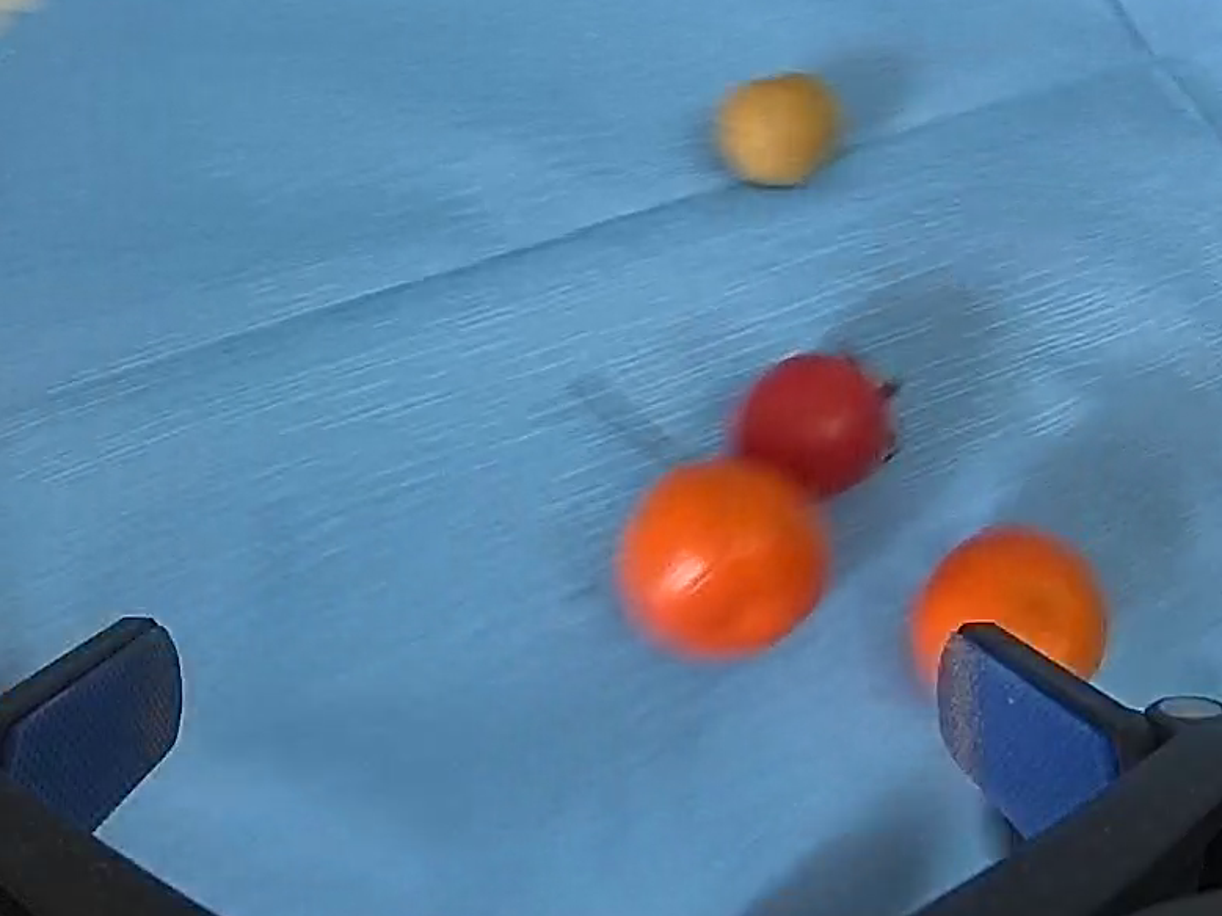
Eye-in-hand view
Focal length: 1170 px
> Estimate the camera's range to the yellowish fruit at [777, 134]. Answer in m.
Approx. 0.252 m.
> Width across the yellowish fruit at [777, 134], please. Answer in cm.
Approx. 2.9 cm.
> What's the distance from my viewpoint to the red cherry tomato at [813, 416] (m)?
Approx. 0.218 m.
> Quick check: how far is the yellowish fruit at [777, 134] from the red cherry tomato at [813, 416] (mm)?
Approx. 69 mm.
